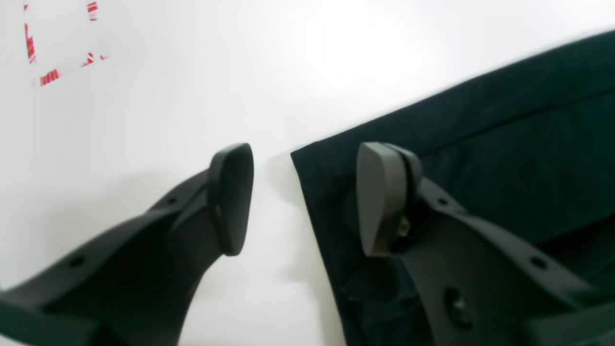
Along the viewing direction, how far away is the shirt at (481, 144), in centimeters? about 16.2 centimeters
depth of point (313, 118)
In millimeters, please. about 179 millimeters
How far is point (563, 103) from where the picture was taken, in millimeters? about 150 millimeters
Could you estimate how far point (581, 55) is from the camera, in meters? about 0.145 meters
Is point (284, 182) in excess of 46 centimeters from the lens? no
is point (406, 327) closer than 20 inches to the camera yes
